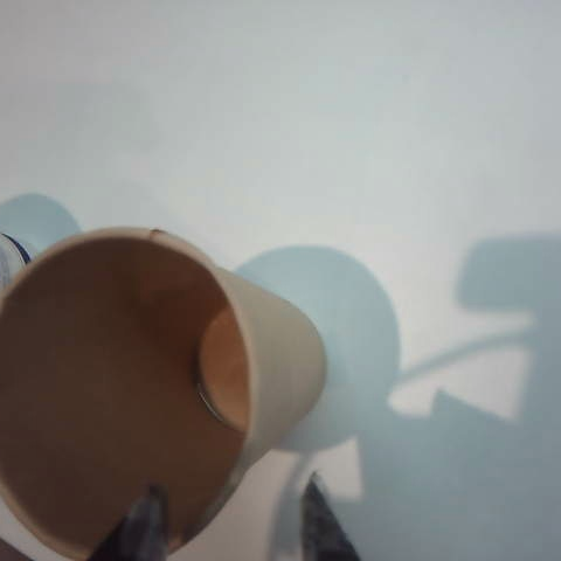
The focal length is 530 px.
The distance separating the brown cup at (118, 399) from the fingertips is 84 mm.
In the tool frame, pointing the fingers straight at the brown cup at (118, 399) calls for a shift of 45 mm left and 38 mm down.
